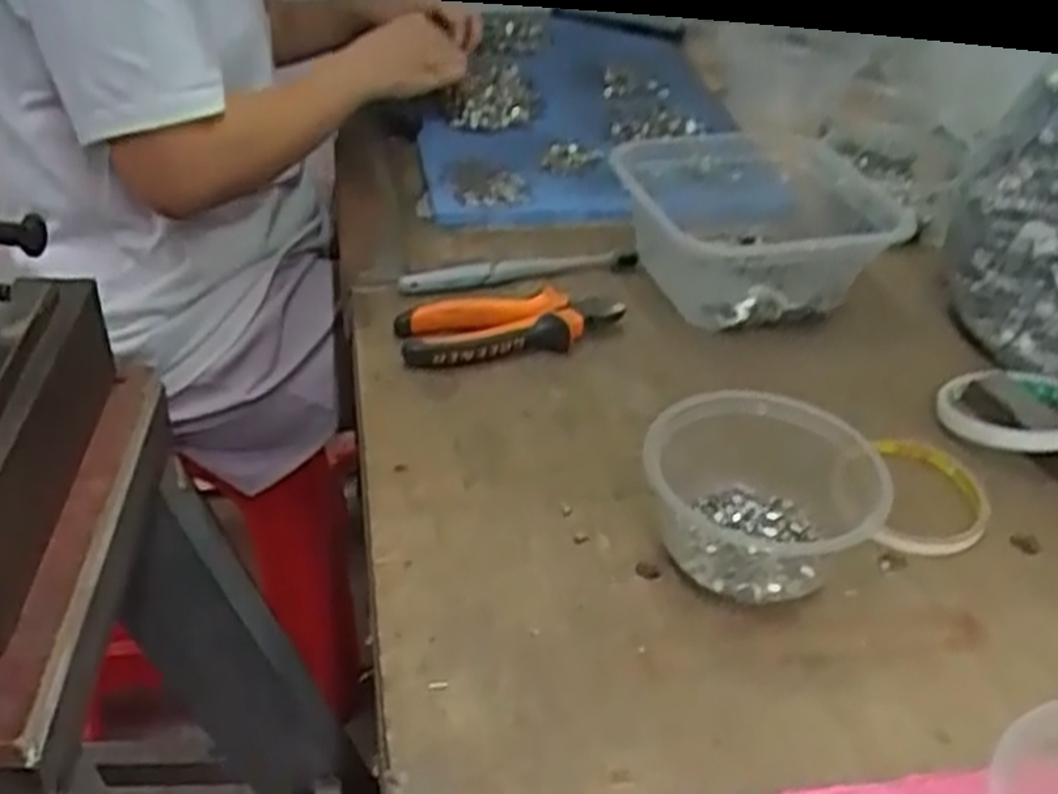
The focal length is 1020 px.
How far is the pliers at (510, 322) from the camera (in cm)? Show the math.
Opposite edges: (399, 340), (627, 308)
Actual span across the view ≈ 15.3 cm
Span in the image = √((627 - 399)² + (340 - 308)²) = 230 px
Distance from the camera = focal length · actual span / span in the image = 1020 · 15.3 / 230 = 67.9 cm
